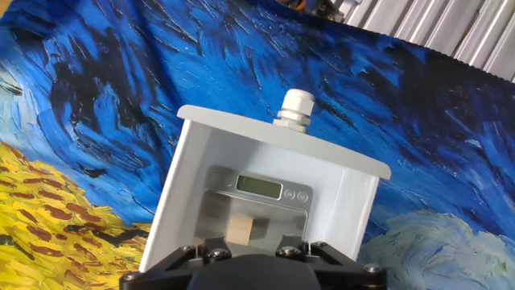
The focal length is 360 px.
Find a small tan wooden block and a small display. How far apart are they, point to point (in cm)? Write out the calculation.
Small tan wooden block: pixel (240, 222), depth ≈ 33.4 cm
Small display: pixel (261, 188), depth ≈ 34.5 cm
Difference across the image ≈ 3.6 cm
Depth difference = 34.5 - 33.4 = 1.1 cm
Distance = √(difference across the image² + depth difference²) = √(3.6² + 1.1²) = 3.8 cm
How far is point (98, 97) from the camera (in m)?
0.469
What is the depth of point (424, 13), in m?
0.458
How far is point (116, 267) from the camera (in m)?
0.464
